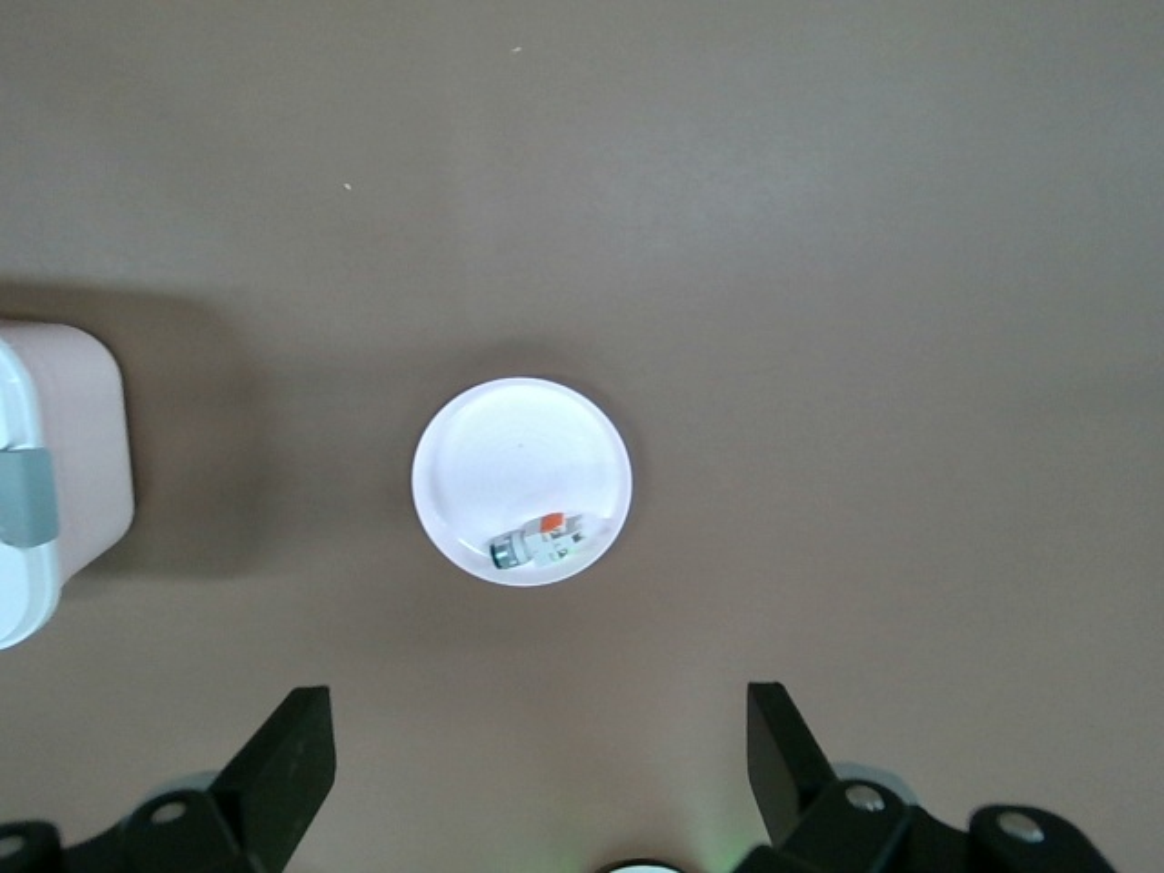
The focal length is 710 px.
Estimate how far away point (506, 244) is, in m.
0.564
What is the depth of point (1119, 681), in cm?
65.6
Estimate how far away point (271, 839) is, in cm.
12.1
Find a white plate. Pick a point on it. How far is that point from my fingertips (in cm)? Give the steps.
Where the fingertips would meet: pixel (539, 695), depth ≈ 16.4 cm
White plate: pixel (519, 450), depth ≈ 60.1 cm
Ahead = object depth - fingertip depth = 60.1 - 16.4 = 43.7 cm
Right of the fingertips ≈ -4.6 cm
Down from the fingertips ≈ -5.1 cm
Total distance = sqrt(ahead^2 + right^2 + down^2) = sqrt(43.7^2 + (-4.6)^2 + (-5.1)^2) = 44.2 cm
